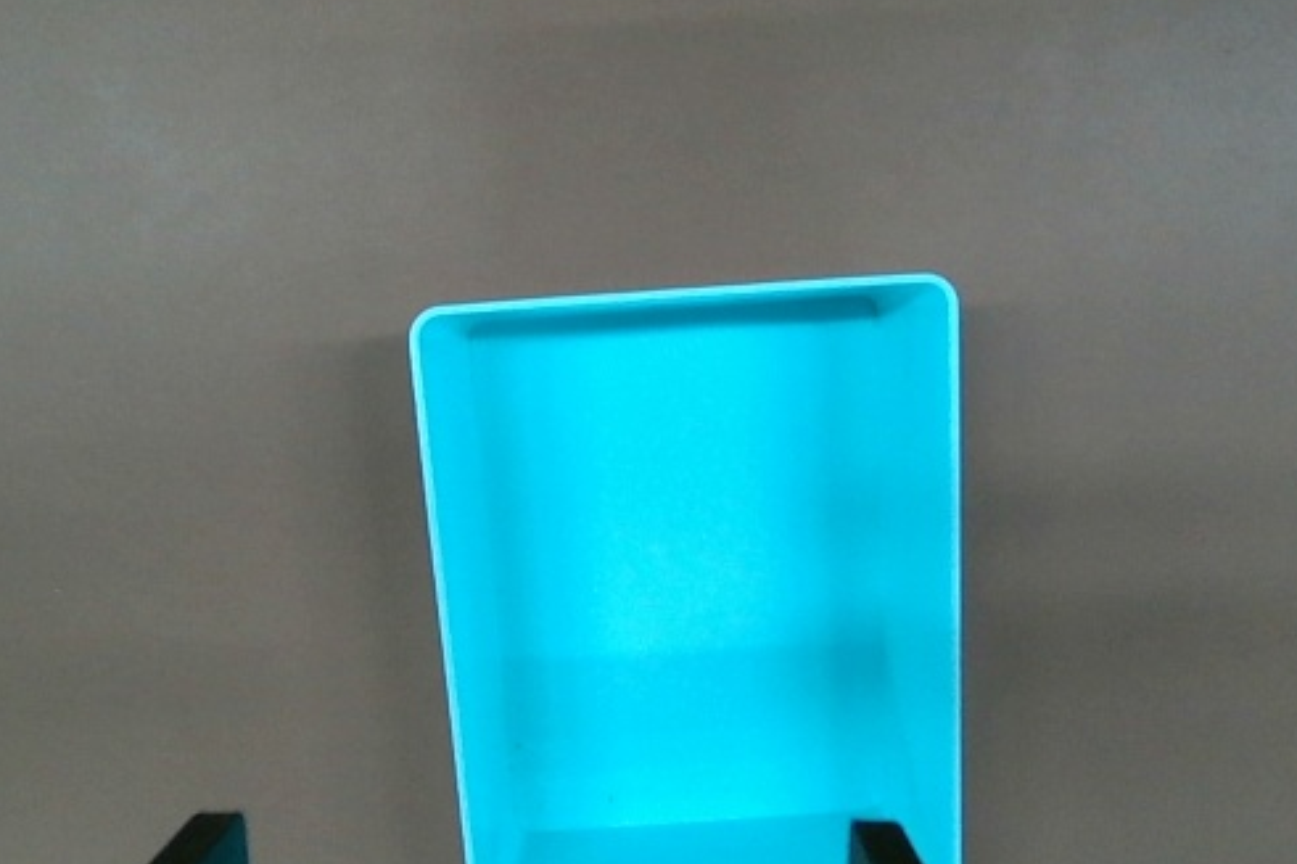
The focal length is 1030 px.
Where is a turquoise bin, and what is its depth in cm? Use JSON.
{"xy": [690, 490], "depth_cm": 54.6}
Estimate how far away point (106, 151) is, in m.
0.518
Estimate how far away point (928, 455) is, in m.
0.484
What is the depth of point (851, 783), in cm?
57.5
